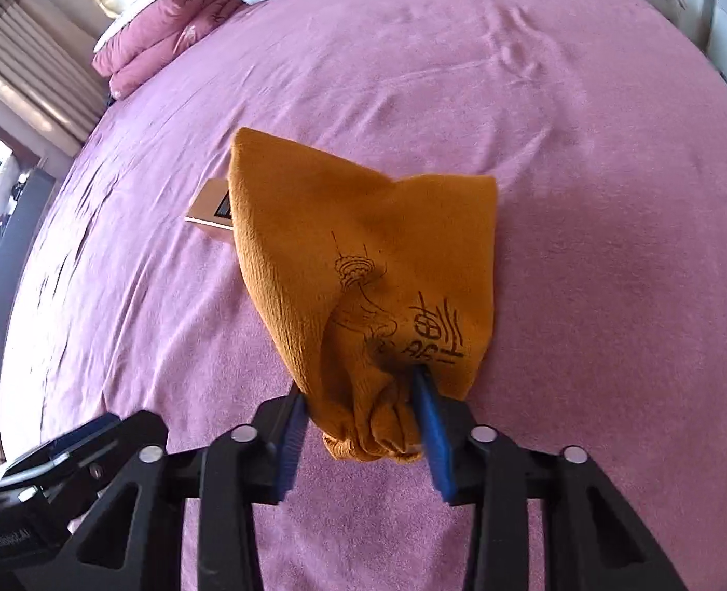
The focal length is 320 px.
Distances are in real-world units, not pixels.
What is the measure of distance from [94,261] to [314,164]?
440mm

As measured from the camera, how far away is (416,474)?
0.429 ft

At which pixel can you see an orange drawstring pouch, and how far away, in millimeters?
(364, 268), 106 millimeters

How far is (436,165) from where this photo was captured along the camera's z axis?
18.4 centimetres

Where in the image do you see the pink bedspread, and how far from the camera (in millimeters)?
[597,206], 139 millimeters

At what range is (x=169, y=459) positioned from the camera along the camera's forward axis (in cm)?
6.6

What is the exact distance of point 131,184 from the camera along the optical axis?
37.3 centimetres

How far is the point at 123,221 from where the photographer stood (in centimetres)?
33.6

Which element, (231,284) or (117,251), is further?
(117,251)

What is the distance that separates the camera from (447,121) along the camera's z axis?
19.5 centimetres

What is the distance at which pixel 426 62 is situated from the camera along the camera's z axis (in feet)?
0.759

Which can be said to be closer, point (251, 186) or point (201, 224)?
point (251, 186)

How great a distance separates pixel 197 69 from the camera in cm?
50.6

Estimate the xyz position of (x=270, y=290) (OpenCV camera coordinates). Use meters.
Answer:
(-0.028, -0.002, 0.094)

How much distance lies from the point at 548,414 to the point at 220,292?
21.2cm

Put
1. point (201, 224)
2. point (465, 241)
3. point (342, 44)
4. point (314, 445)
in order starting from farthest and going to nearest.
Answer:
point (342, 44) → point (201, 224) → point (314, 445) → point (465, 241)

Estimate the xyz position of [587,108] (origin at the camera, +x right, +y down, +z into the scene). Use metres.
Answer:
(0.166, -0.138, 0.161)

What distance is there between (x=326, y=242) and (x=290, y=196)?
21 millimetres

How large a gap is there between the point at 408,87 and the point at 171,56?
112.4 centimetres
